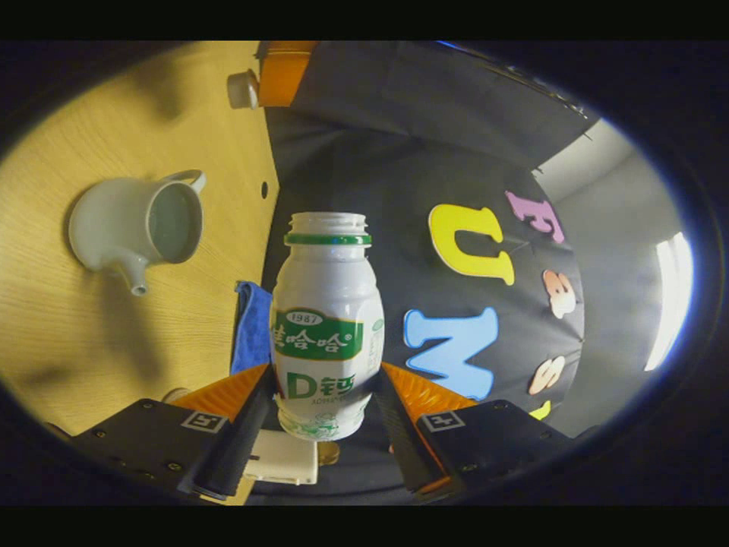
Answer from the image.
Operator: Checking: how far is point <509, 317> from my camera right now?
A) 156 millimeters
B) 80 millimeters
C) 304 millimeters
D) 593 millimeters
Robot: D)
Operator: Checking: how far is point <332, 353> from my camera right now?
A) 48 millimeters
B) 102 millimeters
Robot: B)
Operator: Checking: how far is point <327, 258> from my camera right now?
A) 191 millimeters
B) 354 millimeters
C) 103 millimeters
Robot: C)
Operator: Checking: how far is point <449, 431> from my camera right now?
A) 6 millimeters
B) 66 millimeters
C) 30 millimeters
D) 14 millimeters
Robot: B)
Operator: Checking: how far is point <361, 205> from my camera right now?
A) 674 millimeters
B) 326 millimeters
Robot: A)
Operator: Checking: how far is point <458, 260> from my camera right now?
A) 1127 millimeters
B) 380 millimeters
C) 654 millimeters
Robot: C)
